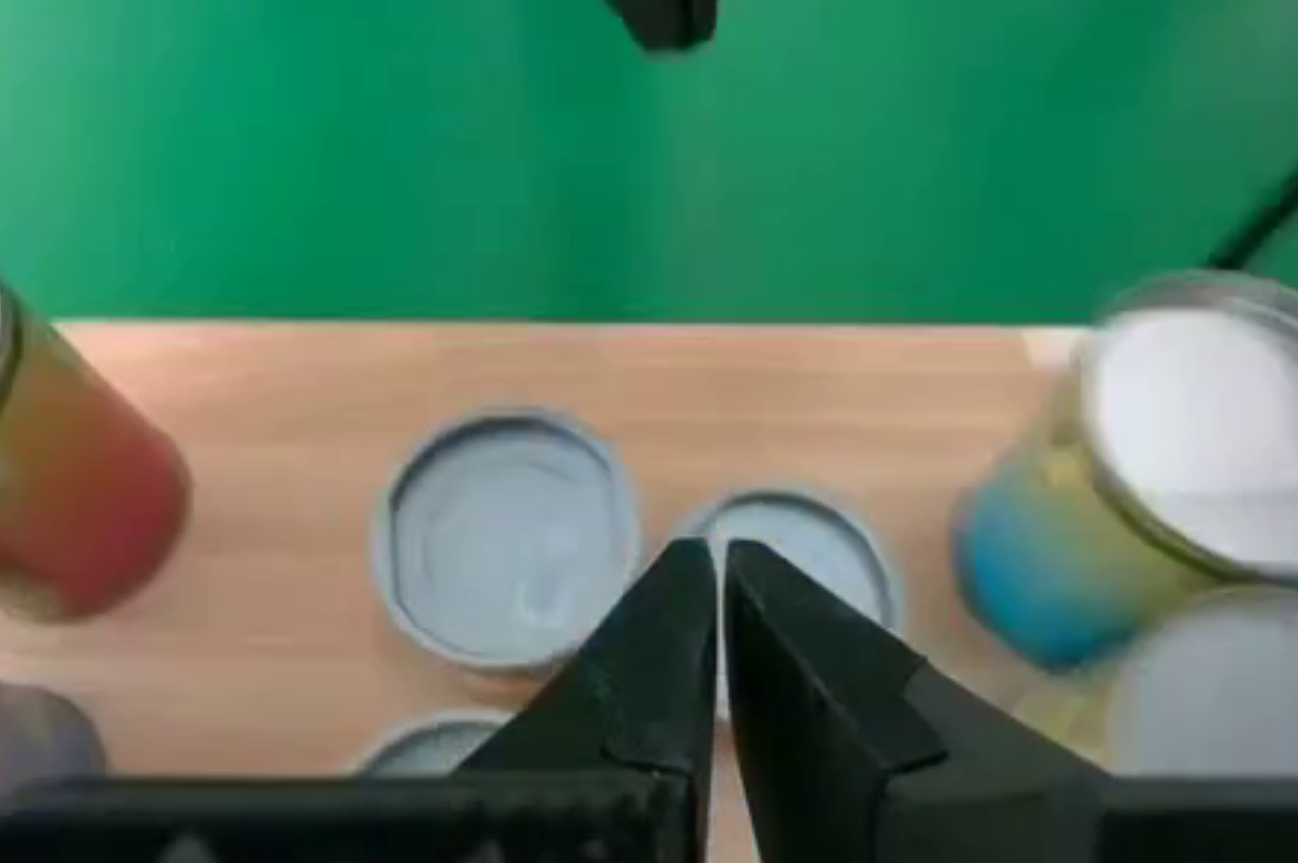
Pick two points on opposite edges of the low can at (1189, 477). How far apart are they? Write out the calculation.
Actual size ≈ 6.3 cm
Endpoints: (1133, 294), (1222, 583)
Size in pixels = √((1222 − 1133)² + (583 − 294)²) = 302 px
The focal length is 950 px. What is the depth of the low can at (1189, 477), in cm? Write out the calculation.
Distance = focal length × actual size ÷ size in pixels = 950 × 6.3 ÷ 302 = 19.8 cm
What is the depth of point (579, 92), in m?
0.42
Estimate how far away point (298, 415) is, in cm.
30.1
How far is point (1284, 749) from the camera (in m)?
0.17
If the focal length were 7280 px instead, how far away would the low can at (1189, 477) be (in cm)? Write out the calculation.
Distance = focal length × actual size ÷ size in pixels = 7280 × 6.3 ÷ 302 = 151.9 cm
